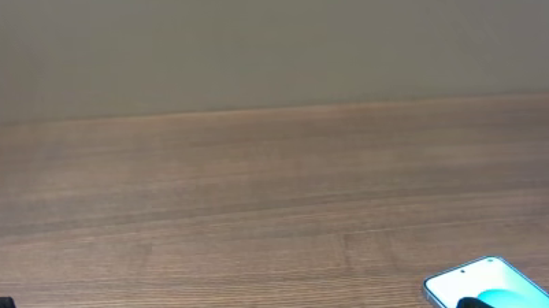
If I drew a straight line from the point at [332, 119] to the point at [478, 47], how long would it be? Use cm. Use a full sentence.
A straight line from the point at [332, 119] to the point at [478, 47] would be 22.2 centimeters long.
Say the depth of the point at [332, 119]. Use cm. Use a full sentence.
Relative to the camera, the point at [332, 119] sits at a depth of 58.1 centimeters.
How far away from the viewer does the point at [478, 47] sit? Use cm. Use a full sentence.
The point at [478, 47] appears at a camera distance of 61.2 centimeters.
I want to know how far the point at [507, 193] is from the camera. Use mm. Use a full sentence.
In this image, the depth of the point at [507, 193] is roughly 430 millimeters.
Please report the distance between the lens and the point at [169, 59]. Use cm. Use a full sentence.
Seen from the camera, the point at [169, 59] lies at a depth of 58.2 centimeters.
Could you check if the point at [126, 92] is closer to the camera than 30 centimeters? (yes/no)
No
